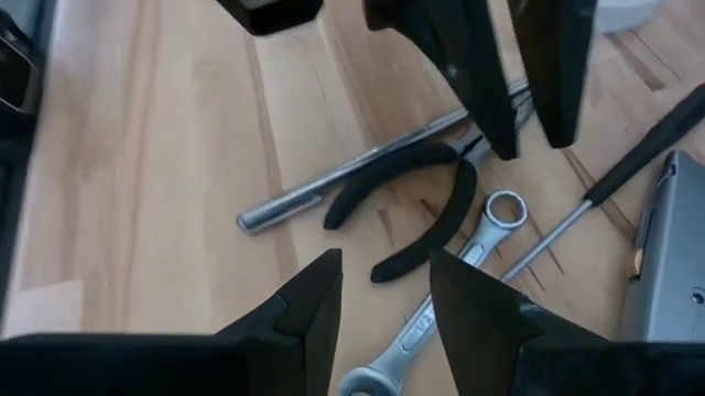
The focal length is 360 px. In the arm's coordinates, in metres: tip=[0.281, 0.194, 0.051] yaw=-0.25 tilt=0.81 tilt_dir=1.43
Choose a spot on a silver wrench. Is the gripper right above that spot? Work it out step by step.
Silver wrench: pixel (416, 331)
Where the gripper would land: (393, 296)
Error right in the picture ≈ 0.009 m
Error up in the picture ≈ -0.015 m
Picture right, in the arm's axes = (cos(yaw), sin(yaw)) = (cos(-0.25), sin(-0.25)) = (0.969, -0.247)
Picture up, in the arm's axes = (-sin(yaw), cos(yaw)) = (0.247, 0.969)
Move = error right × picture right + error up × picture up = 0.009 × (0.969, -0.247) + (-0.015) × (0.247, 0.969) = (0.005, -0.017) m
New position = tip + move = (0.281, 0.194) + (0.005, -0.017) = (0.286, 0.177) m
Distance to move = √(0.005² + (-0.017)²) = 0.018 m
Lined up (within 0.02 m)? 0.018 < 0.02, so yes
